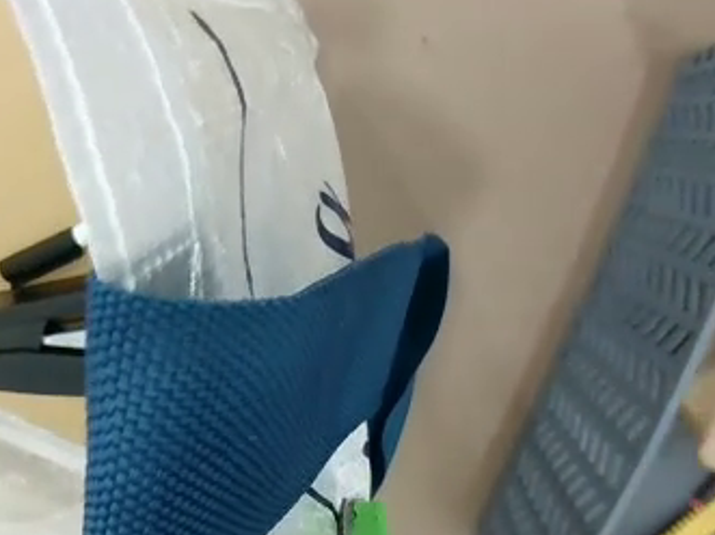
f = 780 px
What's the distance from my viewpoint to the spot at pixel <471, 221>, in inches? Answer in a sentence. In camera coordinates, the spot at pixel <471, 221> has a depth of 14.4 in.
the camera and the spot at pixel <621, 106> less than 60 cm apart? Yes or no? yes
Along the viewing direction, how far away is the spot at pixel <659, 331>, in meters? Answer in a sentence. The spot at pixel <659, 331> sits 0.273 m from the camera.
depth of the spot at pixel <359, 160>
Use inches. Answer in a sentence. The distance from the camera to the spot at pixel <359, 160> is 14.1 in.
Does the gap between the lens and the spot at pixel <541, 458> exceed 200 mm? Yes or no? yes
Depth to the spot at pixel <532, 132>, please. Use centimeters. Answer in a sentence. Seen from the camera, the spot at pixel <532, 132> lies at a depth of 36.3 cm.
